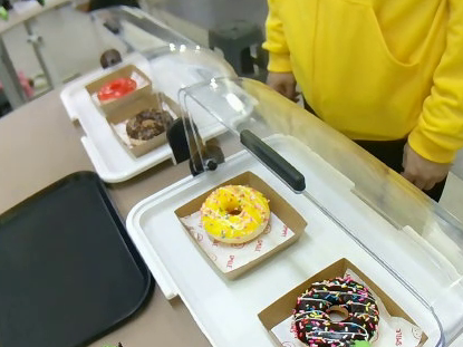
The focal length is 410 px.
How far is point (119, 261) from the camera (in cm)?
58.3
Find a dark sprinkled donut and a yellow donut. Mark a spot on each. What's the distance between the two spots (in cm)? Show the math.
Dark sprinkled donut: pixel (341, 295), depth ~ 45.8 cm
Yellow donut: pixel (234, 211), depth ~ 57.4 cm
Difference across the image ~ 16.4 cm
Depth difference = 57.4 - 45.8 = 11.6 cm
Straight-line distance = sqrt(difference across the image**2 + depth difference**2) = sqrt(16.4**2 + 11.6**2) = 20.1 cm
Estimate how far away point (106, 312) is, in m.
0.53
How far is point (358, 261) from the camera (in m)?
0.51
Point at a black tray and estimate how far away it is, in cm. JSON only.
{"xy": [64, 275], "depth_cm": 58.3}
